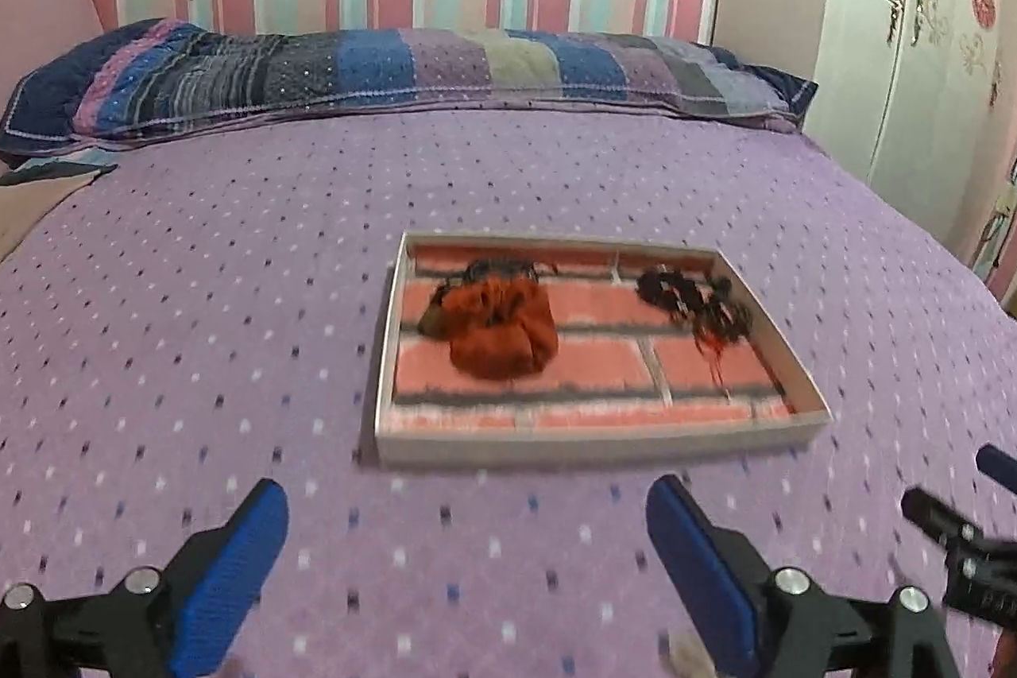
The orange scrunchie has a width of eight centimetres.
